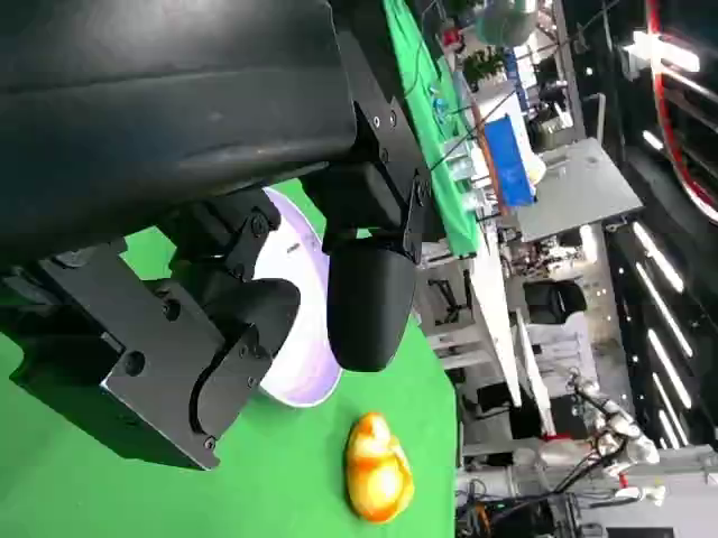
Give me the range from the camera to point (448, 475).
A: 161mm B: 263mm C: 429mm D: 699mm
D
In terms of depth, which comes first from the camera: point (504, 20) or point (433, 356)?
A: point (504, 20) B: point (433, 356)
B
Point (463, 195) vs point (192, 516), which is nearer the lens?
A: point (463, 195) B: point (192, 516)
B
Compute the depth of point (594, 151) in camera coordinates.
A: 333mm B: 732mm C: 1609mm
C
